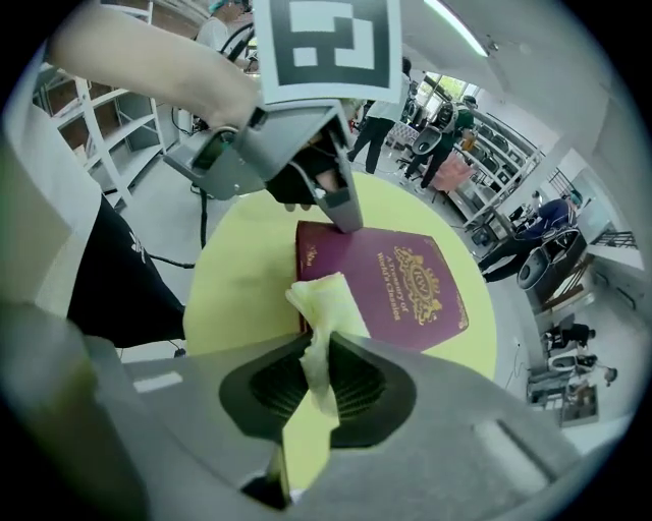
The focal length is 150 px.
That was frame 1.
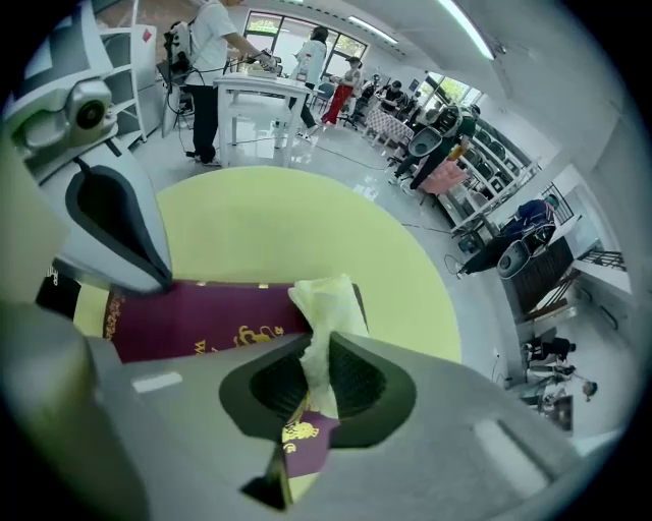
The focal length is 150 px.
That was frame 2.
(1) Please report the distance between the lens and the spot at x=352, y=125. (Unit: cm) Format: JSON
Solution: {"value_cm": 315.0}
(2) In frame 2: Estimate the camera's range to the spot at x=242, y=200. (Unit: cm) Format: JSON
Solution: {"value_cm": 19.9}
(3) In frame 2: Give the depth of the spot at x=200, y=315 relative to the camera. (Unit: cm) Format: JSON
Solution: {"value_cm": 8.5}
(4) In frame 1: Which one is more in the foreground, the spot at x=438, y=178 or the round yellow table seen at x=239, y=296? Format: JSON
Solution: {"value": "round yellow table seen at x=239, y=296"}
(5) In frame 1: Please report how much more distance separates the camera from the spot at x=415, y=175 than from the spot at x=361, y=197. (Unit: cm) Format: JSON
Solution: {"value_cm": 224.0}
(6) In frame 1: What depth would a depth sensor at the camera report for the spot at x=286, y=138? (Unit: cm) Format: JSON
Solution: {"value_cm": 7.5}
